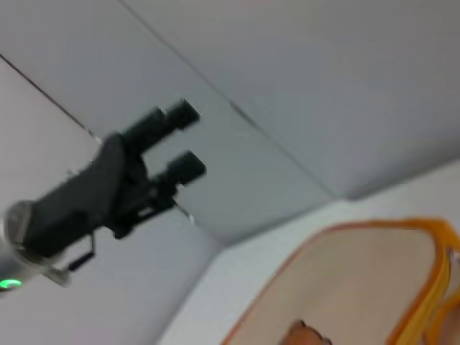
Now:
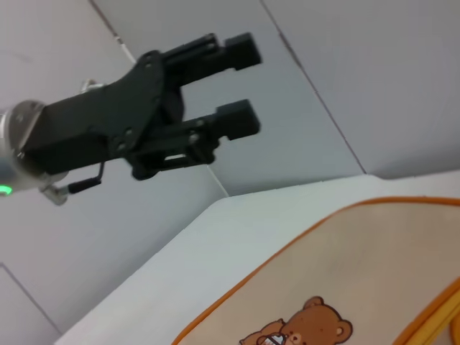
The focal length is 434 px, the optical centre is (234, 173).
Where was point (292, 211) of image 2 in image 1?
[281, 249]
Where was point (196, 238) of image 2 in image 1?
[203, 297]
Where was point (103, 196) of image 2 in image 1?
[109, 279]
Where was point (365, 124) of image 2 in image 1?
[321, 158]
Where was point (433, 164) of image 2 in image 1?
[387, 179]
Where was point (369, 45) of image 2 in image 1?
[303, 94]
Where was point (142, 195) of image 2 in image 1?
[145, 268]
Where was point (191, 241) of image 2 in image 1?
[199, 300]
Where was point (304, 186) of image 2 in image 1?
[287, 223]
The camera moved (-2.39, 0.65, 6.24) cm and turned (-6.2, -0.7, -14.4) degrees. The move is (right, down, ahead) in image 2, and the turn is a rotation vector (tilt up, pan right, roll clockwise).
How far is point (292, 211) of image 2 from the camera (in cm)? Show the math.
In image 1: (281, 249)
Lens distortion: small
With the camera's turn undone = (281, 249) rotated by (6.2, 0.7, 14.4) degrees = (271, 212)
Shift in x = 271 - 292 = -21 px
Pixels from centre = 271 - 234 = 37 px
Depth = (focal length * move right - pixels from centre * move ahead) / shift = (434 * (-2.39) - 37 * 6.24) / (-21) = (-1037.26 - 230.88) / (-21) = -1268.14 / (-21) = 60.4 cm
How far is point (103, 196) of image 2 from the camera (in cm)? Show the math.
In image 1: (109, 279)
Lens distortion: small
With the camera's turn undone = (109, 279) rotated by (6.2, 0.7, 14.4) degrees = (100, 198)
Shift in x = 100 - 103 = -3 px, too small to triangulate
Depth ≈ 82.7 cm
